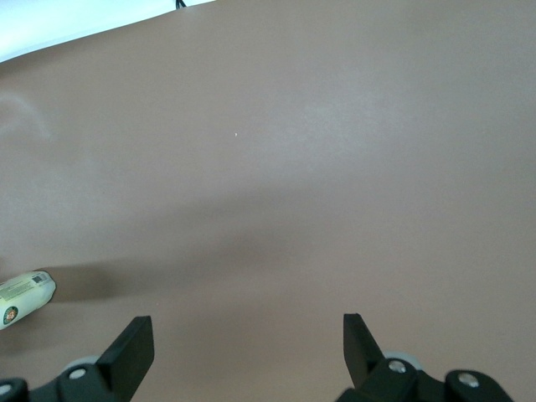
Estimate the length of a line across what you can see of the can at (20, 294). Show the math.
Real size ≈ 7.6 cm
Opposite edges: (11, 278), (31, 312)
Size in pixels = sqrt((31 - 11)^2 + (312 - 278)^2) = 39 px
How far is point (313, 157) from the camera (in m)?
0.603
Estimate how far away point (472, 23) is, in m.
0.565
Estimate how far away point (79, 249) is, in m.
0.638
